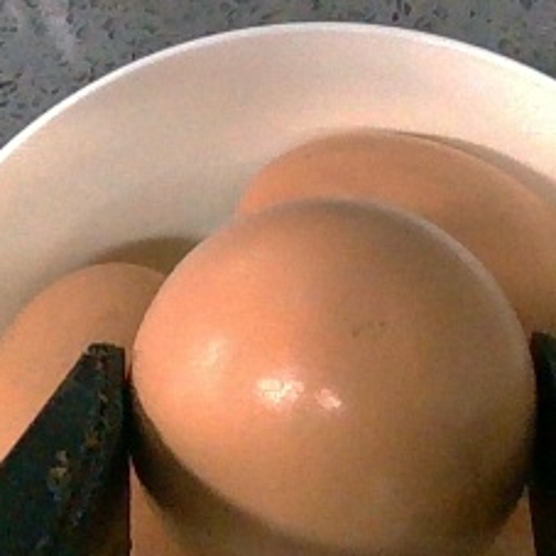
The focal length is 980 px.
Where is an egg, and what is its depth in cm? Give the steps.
Pixel: (334, 366)
Edges: (135, 406), (532, 406)
Apparent size = 532 − 135 = 397 px
Actual size ≈ 3.6 cm
Distance = focal length × actual size ÷ apparent size = 980 × 3.6 ÷ 397 = 8.9 cm
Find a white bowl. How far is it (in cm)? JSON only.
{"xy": [143, 157], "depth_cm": 14.8}
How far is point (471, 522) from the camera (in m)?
0.08
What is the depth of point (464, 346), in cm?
8.5
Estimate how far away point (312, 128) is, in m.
0.15
